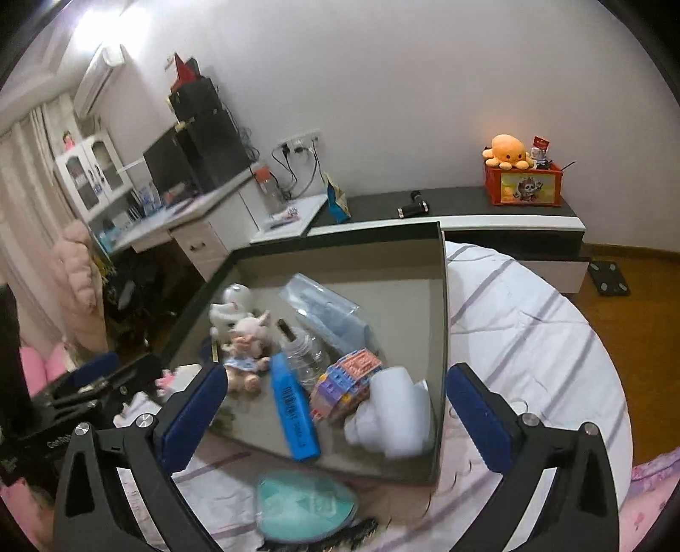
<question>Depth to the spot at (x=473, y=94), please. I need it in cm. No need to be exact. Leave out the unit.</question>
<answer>75</answer>
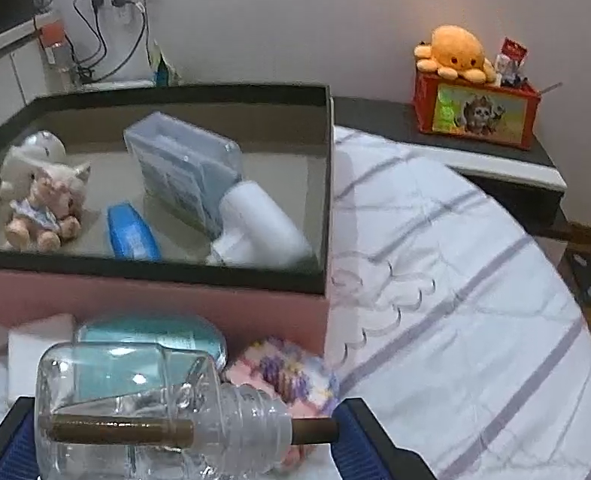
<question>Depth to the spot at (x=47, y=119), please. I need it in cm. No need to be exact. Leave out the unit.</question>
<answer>40</answer>
